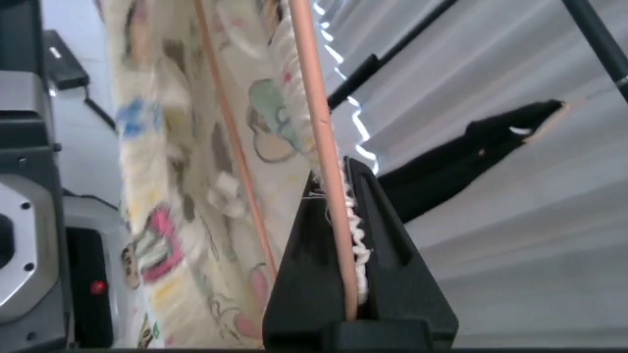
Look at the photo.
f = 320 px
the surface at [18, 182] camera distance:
31.6 centimetres
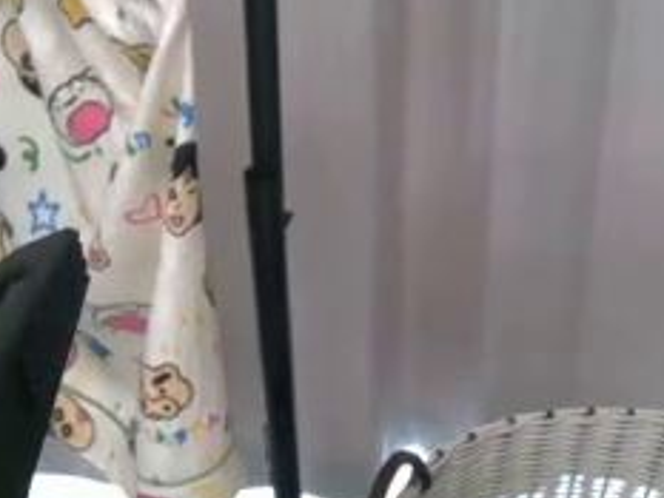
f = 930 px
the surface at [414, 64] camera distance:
104.6 centimetres
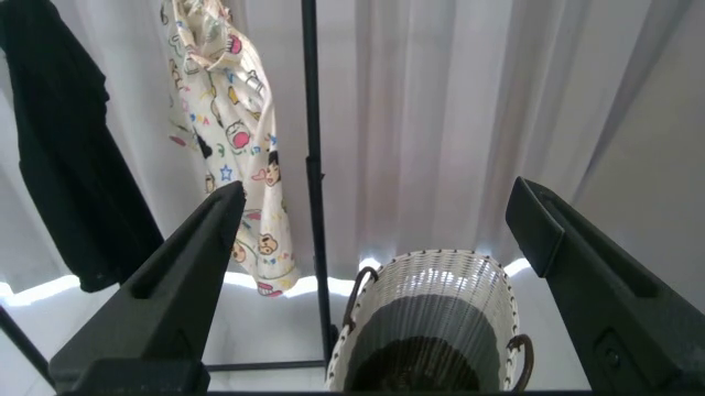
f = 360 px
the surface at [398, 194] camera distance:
121.7 centimetres
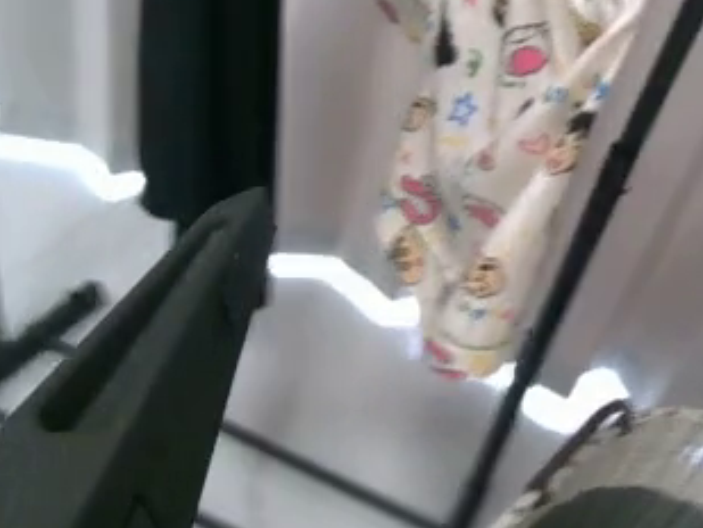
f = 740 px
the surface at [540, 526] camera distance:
87.9 centimetres
